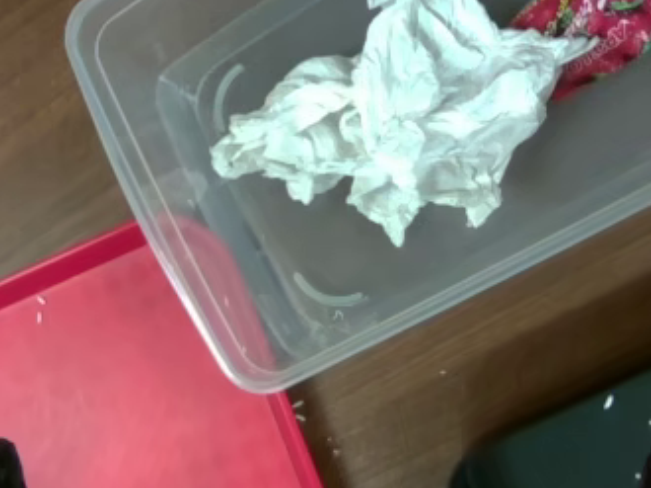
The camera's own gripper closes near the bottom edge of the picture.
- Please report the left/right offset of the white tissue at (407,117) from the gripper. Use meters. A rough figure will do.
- For the white tissue at (407,117): 0.04 m to the right.
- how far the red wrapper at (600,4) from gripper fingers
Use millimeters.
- Looks like 289 mm.
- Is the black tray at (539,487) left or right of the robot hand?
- Right, as far as I can tell.
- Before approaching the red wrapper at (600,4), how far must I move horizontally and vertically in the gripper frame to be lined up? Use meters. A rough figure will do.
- The sideways and vertical offset from the gripper's axis to the red wrapper at (600,4) is 0.13 m to the right and 0.05 m up.
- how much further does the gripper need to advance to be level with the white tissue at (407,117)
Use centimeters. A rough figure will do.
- 23 cm more.
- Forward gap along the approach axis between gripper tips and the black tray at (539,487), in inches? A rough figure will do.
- 7 in.
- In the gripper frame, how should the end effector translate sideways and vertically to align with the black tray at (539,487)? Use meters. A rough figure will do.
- In the end effector's frame, pointing the fingers straight at the black tray at (539,487) calls for a shift of 0.11 m to the right and 0.18 m down.
